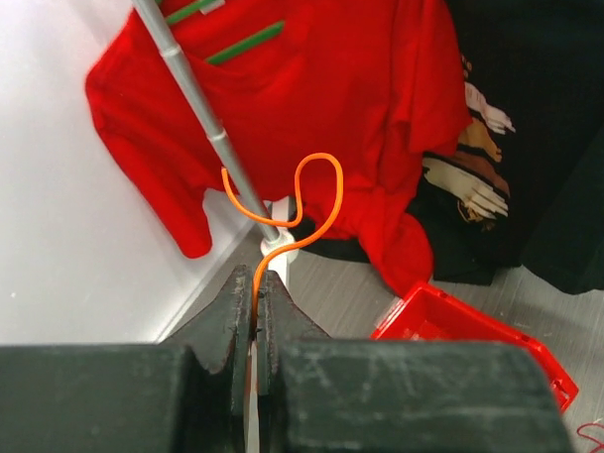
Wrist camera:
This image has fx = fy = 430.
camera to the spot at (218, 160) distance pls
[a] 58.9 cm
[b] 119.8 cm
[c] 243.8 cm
[a] 58.9 cm
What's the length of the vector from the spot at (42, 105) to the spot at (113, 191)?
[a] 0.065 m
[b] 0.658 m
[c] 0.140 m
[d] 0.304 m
[c] 0.140 m
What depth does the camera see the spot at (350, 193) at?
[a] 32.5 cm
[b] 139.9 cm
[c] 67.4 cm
[c] 67.4 cm
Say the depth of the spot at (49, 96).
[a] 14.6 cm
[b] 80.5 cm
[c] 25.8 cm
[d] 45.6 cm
[d] 45.6 cm
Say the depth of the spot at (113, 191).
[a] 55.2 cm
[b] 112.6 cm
[a] 55.2 cm
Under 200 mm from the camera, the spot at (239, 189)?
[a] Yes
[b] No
[b] No
